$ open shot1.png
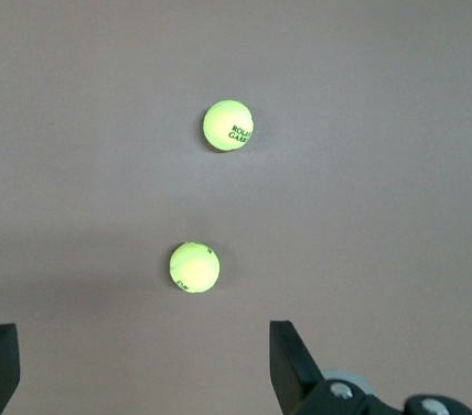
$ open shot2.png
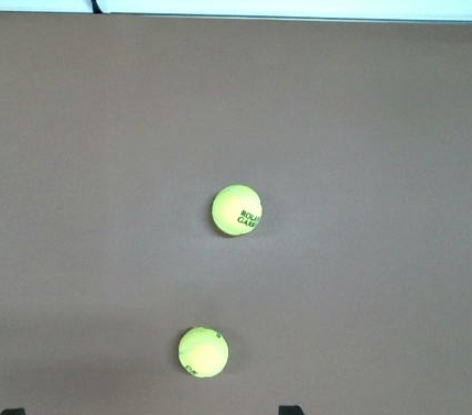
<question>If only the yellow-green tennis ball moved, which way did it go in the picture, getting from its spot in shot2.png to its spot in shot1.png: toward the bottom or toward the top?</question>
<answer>toward the top</answer>
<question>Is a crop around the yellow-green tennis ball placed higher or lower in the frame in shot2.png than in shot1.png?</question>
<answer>lower</answer>
